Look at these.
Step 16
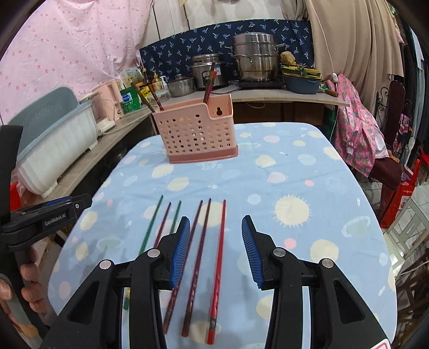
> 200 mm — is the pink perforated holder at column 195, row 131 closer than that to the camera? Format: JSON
{"estimate": false}
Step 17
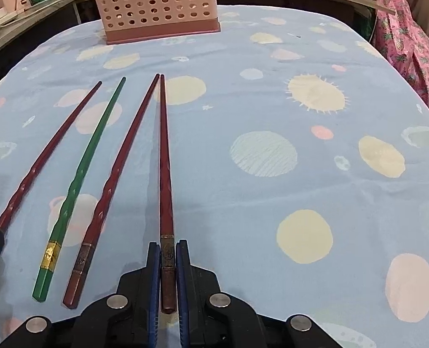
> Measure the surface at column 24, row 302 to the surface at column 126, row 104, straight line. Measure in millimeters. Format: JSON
{"estimate_mm": 194}
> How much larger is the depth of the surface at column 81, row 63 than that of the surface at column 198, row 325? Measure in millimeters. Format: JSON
{"estimate_mm": 252}
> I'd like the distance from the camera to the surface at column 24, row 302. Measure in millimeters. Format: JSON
{"estimate_mm": 112}
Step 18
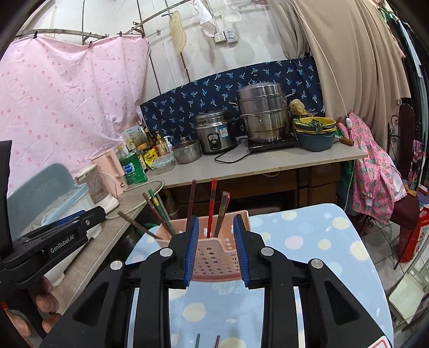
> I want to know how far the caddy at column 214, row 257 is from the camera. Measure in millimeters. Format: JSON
{"estimate_mm": 293}
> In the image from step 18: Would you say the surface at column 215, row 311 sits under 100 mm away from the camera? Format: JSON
{"estimate": false}
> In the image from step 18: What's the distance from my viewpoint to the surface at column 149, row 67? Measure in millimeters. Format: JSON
{"estimate_mm": 1136}
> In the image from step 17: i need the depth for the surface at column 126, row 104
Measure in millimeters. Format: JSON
{"estimate_mm": 236}
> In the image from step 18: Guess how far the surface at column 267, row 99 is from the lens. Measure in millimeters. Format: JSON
{"estimate_mm": 745}
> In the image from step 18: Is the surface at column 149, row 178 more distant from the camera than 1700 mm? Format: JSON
{"estimate": false}
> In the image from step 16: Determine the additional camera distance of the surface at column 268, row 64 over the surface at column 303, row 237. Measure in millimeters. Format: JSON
{"estimate_mm": 548}
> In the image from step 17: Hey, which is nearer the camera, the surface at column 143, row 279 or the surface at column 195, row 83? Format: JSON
{"estimate": "surface at column 143, row 279"}
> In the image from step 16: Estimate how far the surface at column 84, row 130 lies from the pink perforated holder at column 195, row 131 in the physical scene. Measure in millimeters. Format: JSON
{"estimate_mm": 452}
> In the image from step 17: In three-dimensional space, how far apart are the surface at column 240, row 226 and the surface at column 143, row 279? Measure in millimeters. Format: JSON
{"estimate_mm": 79}
